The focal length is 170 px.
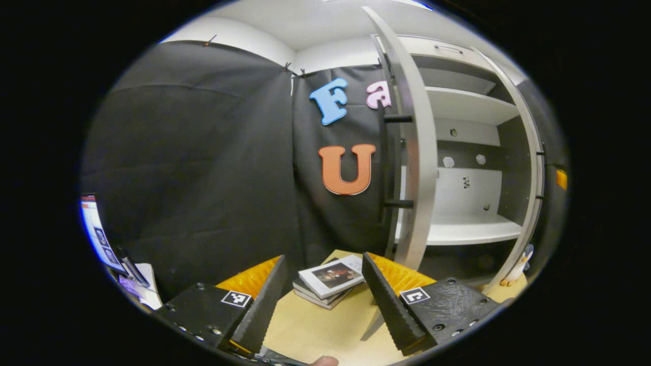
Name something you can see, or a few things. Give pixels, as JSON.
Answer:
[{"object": "bench", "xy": [315, 325]}, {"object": "bare cabinet", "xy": [468, 168]}]

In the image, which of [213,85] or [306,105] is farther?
[306,105]

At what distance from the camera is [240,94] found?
0.612 metres

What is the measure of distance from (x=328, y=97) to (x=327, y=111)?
0.368ft

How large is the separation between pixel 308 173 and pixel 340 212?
1.081ft

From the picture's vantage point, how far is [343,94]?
847 mm

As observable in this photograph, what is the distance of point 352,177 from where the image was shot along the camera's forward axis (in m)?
0.903

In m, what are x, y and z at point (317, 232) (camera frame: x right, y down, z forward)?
(-0.047, 0.349, 1.033)

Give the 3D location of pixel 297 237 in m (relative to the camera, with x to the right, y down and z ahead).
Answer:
(-0.169, 0.356, 0.943)

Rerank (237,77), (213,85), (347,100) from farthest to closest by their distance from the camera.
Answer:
1. (347,100)
2. (237,77)
3. (213,85)

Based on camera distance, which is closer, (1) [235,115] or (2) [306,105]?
(1) [235,115]

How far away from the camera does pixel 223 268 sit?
0.576 meters

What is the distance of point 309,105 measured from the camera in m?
0.940

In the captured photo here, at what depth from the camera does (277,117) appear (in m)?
0.812

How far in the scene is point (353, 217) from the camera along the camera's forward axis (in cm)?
92.5

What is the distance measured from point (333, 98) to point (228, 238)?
1.053 metres

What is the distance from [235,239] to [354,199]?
2.211 feet

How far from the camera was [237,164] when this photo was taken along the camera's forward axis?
2.163ft
